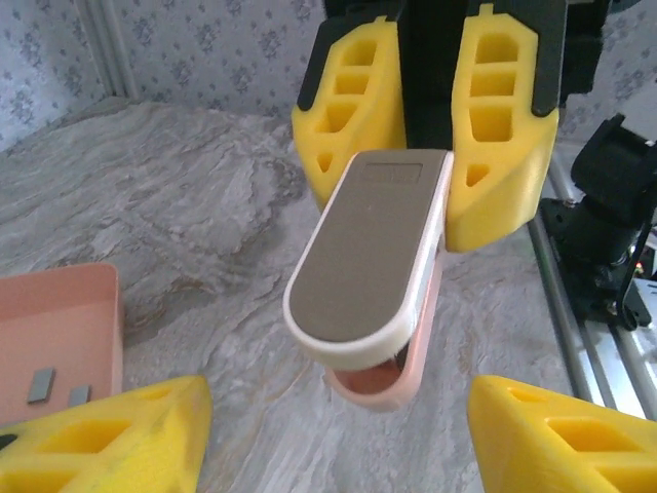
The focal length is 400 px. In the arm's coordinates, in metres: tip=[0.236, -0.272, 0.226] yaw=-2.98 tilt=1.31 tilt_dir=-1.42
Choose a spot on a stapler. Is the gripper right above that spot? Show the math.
Stapler: pixel (368, 263)
Spot straight below the gripper: (339, 398)
Error right in the picture ≈ 0.005 m
Error up in the picture ≈ 0.011 m
Picture right, in the arm's axes = (cos(yaw), sin(yaw)) = (cos(-2.98), sin(-2.98)) = (-0.987, -0.161)
Picture up, in the arm's axes = (-sin(yaw), cos(yaw)) = (0.161, -0.987)
Move = error right * picture right + error up * picture up = 0.005 * (-0.987, -0.161) + 0.011 * (0.161, -0.987) = (-0.003, -0.012) m
Goal = tip + move = (0.236, -0.272) + (-0.003, -0.012) = (0.233, -0.284) m
Length of the move = sqrt((-0.003)^2 + (-0.012)^2) = 0.012 m
Lined up (within 0.02 m)? 0.012 < 0.02, so yes
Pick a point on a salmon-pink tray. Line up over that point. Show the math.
Salmon-pink tray: pixel (62, 308)
Spot straight below the gripper: (339, 398)
Error right in the picture ≈ -0.248 m
Error up in the picture ≈ 0.189 m
Picture right, in the arm's axes = (cos(yaw), sin(yaw)) = (cos(-2.98), sin(-2.98)) = (-0.987, -0.161)
Picture up, in the arm's axes = (-sin(yaw), cos(yaw)) = (0.161, -0.987)
Move = error right * picture right + error up * picture up = -0.248 * (-0.987, -0.161) + 0.189 * (0.161, -0.987) = (0.275, -0.147) m
Goal = tip + move = (0.236, -0.272) + (0.275, -0.147) = (0.511, -0.419) m
Length of the move = sqrt(0.275^2 + (-0.147)^2) = 0.312 m
Already lined up (within 0.02 m)? 0.312 >= 0.02, so no
